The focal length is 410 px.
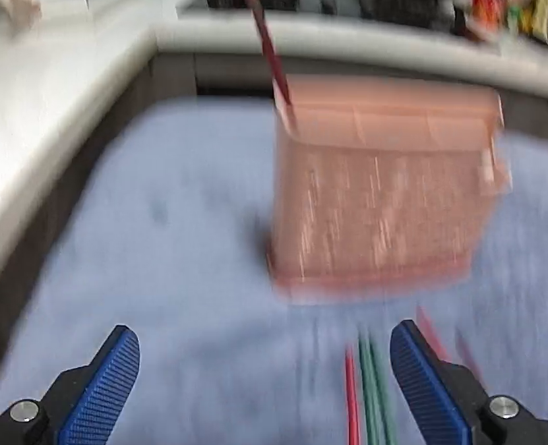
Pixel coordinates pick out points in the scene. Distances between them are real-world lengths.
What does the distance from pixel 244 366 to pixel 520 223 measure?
0.34 meters

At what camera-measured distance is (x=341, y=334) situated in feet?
0.96

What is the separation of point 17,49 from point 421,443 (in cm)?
87.8

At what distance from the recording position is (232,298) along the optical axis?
31.3cm

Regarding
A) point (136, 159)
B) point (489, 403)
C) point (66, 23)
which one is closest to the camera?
point (489, 403)

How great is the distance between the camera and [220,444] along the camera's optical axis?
0.22 metres

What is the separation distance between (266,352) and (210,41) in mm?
649

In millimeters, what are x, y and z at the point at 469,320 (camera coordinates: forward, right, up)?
(301, 162, -81)

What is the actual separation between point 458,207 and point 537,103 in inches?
30.22

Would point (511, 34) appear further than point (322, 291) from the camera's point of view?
Yes

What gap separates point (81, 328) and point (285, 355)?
157 mm

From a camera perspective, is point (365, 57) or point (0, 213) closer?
point (0, 213)

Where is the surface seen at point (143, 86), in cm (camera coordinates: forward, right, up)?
(71.9, -24.9, 26.0)

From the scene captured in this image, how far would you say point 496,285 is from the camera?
0.33 m

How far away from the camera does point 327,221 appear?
0.899 ft

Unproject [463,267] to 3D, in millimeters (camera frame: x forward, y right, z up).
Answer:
(339, 172, -42)

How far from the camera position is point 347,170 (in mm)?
246

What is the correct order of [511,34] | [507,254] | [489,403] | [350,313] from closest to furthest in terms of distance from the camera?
[489,403], [350,313], [507,254], [511,34]

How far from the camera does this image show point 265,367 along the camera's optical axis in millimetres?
267

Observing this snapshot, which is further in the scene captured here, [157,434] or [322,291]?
[322,291]

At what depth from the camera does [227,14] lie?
79.2 centimetres

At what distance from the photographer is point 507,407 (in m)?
0.07

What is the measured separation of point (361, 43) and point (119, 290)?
0.66 m
